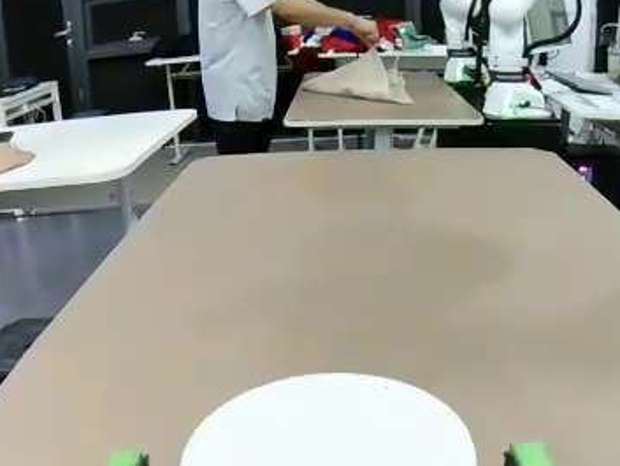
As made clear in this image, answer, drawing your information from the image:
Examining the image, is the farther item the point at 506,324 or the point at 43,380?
the point at 506,324

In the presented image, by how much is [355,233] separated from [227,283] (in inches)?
6.66

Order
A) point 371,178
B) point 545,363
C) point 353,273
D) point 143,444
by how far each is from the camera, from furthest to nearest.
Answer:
point 371,178 > point 353,273 > point 545,363 > point 143,444

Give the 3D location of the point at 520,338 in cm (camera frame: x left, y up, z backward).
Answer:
(-16.2, -8.0, -46.7)

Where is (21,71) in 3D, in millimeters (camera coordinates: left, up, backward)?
(2346, 1351, -4746)

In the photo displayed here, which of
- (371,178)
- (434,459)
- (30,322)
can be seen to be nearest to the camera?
(434,459)

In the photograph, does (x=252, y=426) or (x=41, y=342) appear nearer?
(x=252, y=426)

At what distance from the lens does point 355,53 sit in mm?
4115

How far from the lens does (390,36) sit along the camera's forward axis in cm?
420.6

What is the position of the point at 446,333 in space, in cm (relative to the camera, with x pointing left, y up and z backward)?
(-10.6, -7.7, -48.0)

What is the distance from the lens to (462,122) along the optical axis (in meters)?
1.807

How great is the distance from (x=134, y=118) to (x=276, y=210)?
86.5cm

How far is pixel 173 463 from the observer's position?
35.4 cm

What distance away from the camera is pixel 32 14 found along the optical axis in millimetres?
4601

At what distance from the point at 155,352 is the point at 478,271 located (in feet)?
0.992

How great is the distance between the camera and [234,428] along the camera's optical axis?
0.412 ft

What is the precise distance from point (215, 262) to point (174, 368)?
0.193 m

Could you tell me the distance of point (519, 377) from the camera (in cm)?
41.8

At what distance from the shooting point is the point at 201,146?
5.042 meters

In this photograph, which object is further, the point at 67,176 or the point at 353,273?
the point at 67,176

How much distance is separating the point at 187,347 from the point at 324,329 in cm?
10.8

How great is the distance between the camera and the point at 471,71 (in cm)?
256.5

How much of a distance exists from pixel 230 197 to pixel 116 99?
4.432 meters
